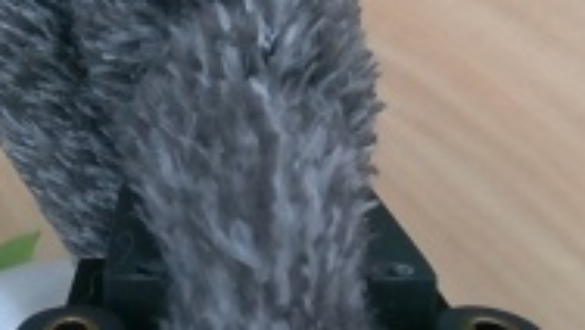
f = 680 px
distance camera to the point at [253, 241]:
77 mm.
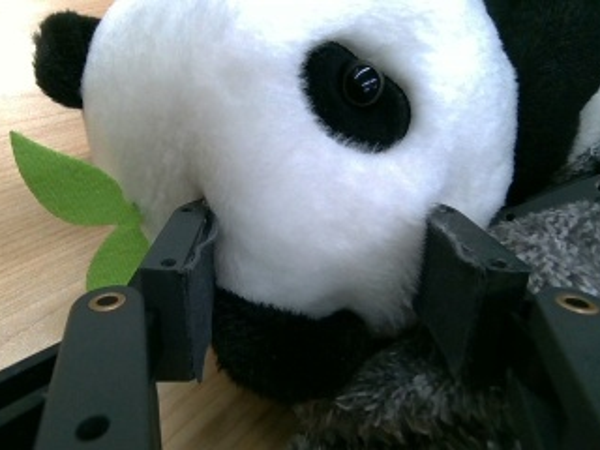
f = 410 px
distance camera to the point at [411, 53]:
99 mm.
